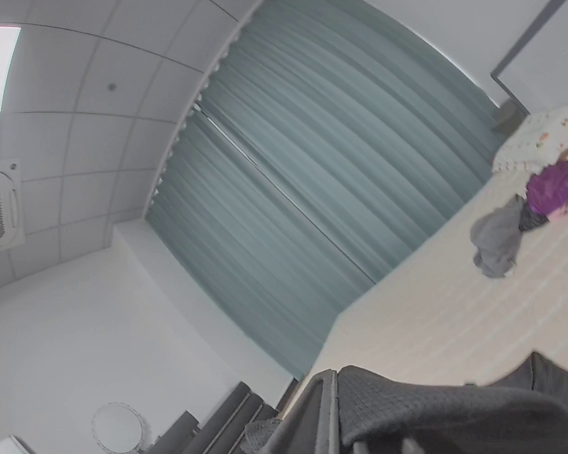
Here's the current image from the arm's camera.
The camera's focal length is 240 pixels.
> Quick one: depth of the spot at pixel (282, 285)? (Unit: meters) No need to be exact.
About 2.31 meters
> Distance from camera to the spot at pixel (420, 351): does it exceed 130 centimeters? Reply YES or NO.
NO
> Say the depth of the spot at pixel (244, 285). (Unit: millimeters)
About 2538 millimeters
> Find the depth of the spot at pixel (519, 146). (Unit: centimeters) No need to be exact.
About 76 centimeters
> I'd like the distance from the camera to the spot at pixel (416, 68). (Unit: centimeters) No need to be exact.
About 144 centimeters
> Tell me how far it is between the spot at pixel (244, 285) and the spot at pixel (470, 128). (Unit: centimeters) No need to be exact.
About 254 centimeters
